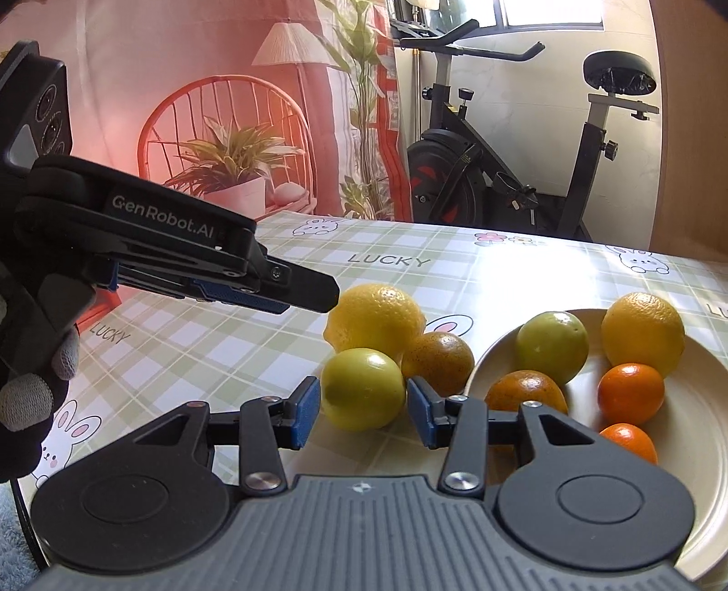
If I'm looking through this camera, how far away is the big yellow orange seen at 374,318? [centimetres] Digits only. 20
Depth reading at the yellow-green fruit seen at 361,387? [centimetres] Digits only. 14
Which is further into the scene, the green fruit seen at 553,346 or the surface at 520,125? surface at 520,125
The big yellow orange seen at 374,318 from the yellow-green fruit seen at 361,387, distance? [centimetres] Digits only. 6
From where this photo was taken, how far away is the surface at 629,218? [centimetres] Digits only. 93
